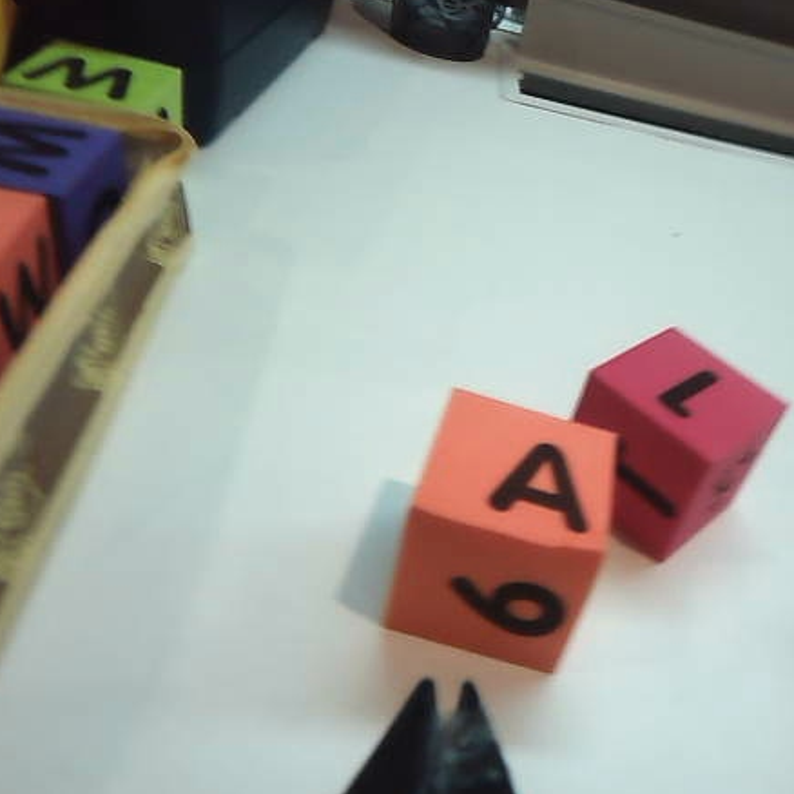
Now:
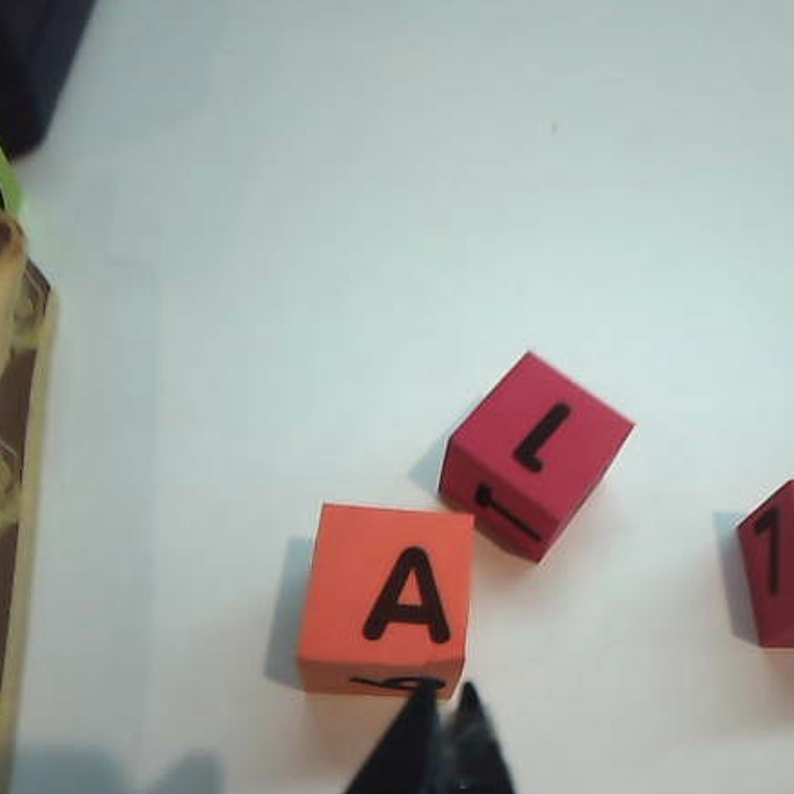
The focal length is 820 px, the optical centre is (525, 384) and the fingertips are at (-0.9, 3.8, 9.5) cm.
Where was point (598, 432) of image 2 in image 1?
[749, 403]
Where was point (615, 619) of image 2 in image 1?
[751, 638]
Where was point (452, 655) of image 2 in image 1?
[590, 546]
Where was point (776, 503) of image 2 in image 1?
out of view
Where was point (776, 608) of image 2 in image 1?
out of view
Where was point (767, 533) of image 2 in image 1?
out of view
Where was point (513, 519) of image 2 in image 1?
[646, 491]
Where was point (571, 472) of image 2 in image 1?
[720, 429]
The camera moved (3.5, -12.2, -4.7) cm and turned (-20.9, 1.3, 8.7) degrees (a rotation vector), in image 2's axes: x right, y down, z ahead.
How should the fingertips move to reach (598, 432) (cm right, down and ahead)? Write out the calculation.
Same point in image 1: (749, 403)
Lens distortion: small
Without the rotation = (749, 403) rotated by (20.9, -1.3, -8.7) degrees = (720, 58)
Disparity in y = 58 - 432 = -374 px
Pixels from centre = 58 - 384 = -326 px
Depth = (focal length * move down - pixels from centre * move ahead) / disparity = (820 * (-12.2) - (-326) * (-4.7)) / (-374) = (-10004 - 1532.2) / (-374) = -11536.2 / (-374) = 30.8 cm
Right of the camera = (x - centre x) * depth / focal length = (598 - 525) * 30.8 / 820 = 2.7 cm
Down from the camera = (y - centre y) * depth / focal length = (432 - 384) * 30.8 / 820 = 1.8 cm
Offset = (right, down, depth) - fingertips = (2.7, 1.8, 30.8) - (-0.9, 3.8, 9.5) = (3.6, -2.0, 21.3) cm
Would closing now pinch that exact spot? no
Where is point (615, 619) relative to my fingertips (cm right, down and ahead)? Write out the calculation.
Same point in image 1: (751, 638)
Lens distortion: small
Without the rotation = (751, 638) rotated by (20.9, -1.3, -8.7) degrees = (735, 298)
Disparity in y = 298 - 619 = -321 px
Pixels from centre = 298 - 384 = -86 px
Depth = (focal length * move down - pixels from centre * move ahead) / disparity = (820 * (-12.2) - (-86) * (-4.7)) / (-321) = (-10004 - 404.2) / (-321) = -10408.2 / (-321) = 32.4 cm
Right of the camera = (x - centre x) * depth / focal length = (615 - 525) * 32.4 / 820 = 3.6 cm
Down from the camera = (y - centre y) * depth / focal length = (619 - 384) * 32.4 / 820 = 9.3 cm
Offset = (right, down, depth) - fingertips = (3.6, 9.3, 32.4) - (-0.9, 3.8, 9.5) = (4.5, 5.5, 22.9) cm
Would closing now pinch that exact spot? no
